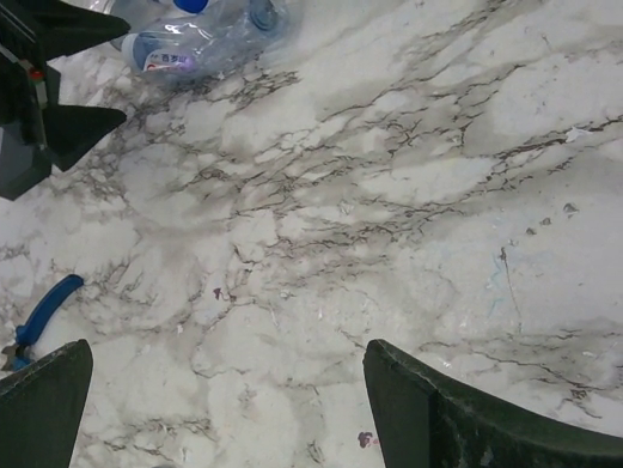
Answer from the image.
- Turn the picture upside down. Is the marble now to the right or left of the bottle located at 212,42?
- left
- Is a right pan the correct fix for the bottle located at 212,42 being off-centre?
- no
